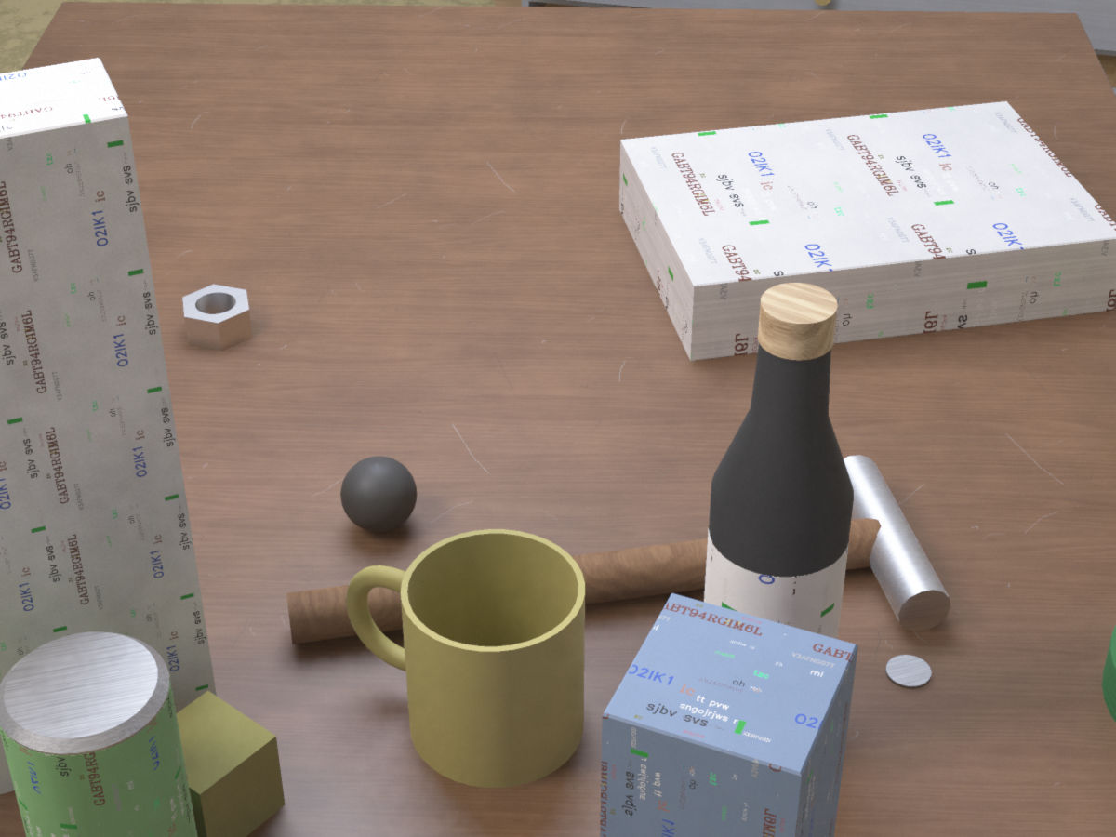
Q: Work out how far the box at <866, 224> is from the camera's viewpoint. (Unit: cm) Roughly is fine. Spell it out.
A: One hundred thirteen centimetres.
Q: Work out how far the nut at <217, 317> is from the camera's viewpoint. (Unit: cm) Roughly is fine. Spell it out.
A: One hundred eleven centimetres.
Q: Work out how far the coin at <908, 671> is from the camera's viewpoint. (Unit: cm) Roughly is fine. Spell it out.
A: Eighty-nine centimetres.
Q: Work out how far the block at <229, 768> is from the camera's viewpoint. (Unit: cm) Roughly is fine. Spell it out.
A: Seventy-eight centimetres.
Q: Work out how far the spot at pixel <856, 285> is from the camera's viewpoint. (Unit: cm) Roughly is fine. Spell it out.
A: One hundred nine centimetres.
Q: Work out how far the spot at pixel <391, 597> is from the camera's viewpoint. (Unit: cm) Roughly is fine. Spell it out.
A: Ninety centimetres.
